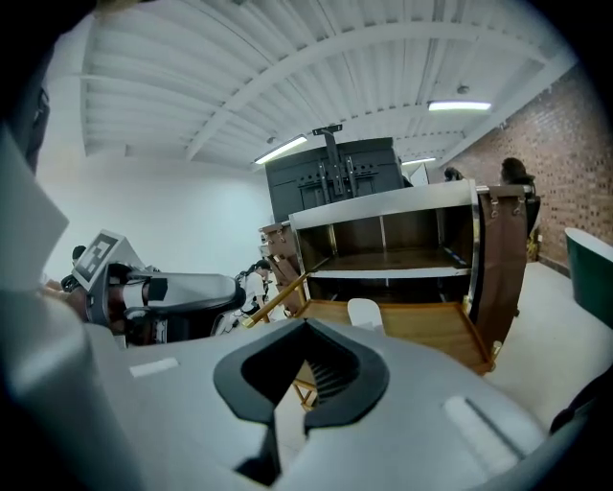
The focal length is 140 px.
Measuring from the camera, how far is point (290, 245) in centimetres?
75.1

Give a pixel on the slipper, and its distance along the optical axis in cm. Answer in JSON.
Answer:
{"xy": [364, 314], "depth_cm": 47.4}

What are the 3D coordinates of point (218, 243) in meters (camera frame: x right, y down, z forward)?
(-1.664, -0.067, 2.464)

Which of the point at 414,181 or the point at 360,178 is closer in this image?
the point at 360,178

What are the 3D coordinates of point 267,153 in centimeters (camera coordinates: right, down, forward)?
(-73.1, -168.9, 232.9)

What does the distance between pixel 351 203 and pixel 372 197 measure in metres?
0.081

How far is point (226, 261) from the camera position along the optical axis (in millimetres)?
2545

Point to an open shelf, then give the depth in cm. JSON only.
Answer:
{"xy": [383, 261], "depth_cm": 66.7}

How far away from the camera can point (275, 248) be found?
0.832 meters

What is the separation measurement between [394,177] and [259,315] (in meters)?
1.324

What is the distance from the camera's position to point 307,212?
24.56 inches

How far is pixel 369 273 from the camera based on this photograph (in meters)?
0.586

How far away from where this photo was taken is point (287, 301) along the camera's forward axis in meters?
0.933

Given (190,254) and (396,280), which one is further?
(190,254)

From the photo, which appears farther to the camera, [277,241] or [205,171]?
[205,171]

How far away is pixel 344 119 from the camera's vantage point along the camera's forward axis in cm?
218.0

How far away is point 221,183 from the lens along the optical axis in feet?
8.575

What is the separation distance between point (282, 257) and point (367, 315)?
0.514m

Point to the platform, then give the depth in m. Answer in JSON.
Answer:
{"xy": [421, 322], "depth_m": 0.377}

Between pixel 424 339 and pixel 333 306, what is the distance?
0.372m
